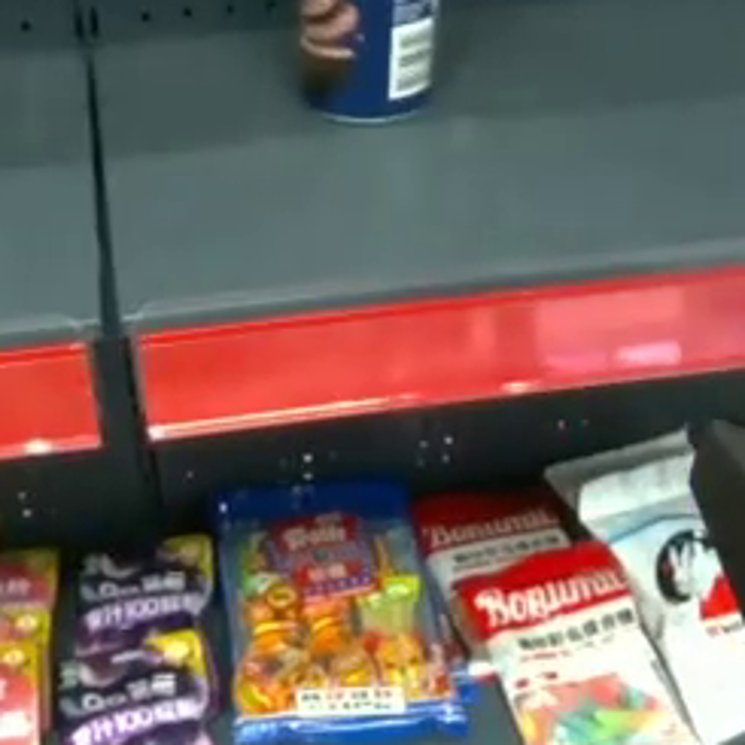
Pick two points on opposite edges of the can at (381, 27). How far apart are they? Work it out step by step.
True size ~ 6.1 cm
Edges: (302, 27), (433, 27)
Apparent size = 433 - 302 = 131 px
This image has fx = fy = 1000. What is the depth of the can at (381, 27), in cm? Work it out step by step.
Depth = focal length * true size / apparent size = 1000 * 6.1 / 131 = 46.6 cm
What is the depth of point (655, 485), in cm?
79.5
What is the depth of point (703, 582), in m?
0.743
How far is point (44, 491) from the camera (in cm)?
82.2
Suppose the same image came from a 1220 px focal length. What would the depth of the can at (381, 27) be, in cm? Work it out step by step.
Depth = focal length * true size / apparent size = 1220 * 6.1 / 131 = 56.8 cm
